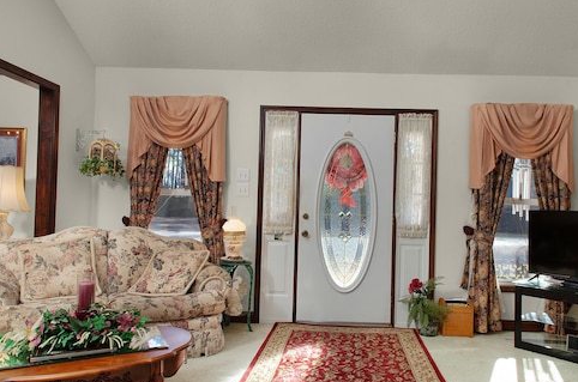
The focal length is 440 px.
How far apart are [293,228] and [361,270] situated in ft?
2.70

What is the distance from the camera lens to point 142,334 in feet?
7.90

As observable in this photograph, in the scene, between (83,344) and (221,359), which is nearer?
(83,344)

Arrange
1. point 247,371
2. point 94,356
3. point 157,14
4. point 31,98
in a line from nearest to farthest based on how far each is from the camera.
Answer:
point 94,356 → point 247,371 → point 157,14 → point 31,98

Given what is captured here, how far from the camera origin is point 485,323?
406 centimetres

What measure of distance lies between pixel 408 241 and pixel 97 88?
11.8 feet

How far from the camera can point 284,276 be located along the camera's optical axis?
4.49m

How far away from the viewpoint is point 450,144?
440 centimetres

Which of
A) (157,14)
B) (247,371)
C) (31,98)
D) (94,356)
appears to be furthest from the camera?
(31,98)

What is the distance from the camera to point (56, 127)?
14.0 feet

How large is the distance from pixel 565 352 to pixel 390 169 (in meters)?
2.23

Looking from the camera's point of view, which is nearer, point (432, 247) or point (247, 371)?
point (247, 371)

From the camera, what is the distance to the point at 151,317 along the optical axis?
340 centimetres

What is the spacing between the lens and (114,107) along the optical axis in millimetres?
4764

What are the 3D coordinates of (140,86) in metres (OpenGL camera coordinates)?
(-1.53, 1.09, -4.75)

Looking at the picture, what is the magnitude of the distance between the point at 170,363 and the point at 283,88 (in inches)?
120

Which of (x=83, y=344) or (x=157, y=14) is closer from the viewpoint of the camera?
(x=83, y=344)

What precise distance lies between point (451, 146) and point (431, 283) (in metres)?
1.41

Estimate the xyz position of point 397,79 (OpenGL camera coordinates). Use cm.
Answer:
(113, 115, -449)

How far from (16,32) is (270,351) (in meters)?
3.32

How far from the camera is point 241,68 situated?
464 centimetres

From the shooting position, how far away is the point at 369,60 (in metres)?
4.34

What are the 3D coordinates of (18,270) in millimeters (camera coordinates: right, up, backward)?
(-2056, -609, -3518)
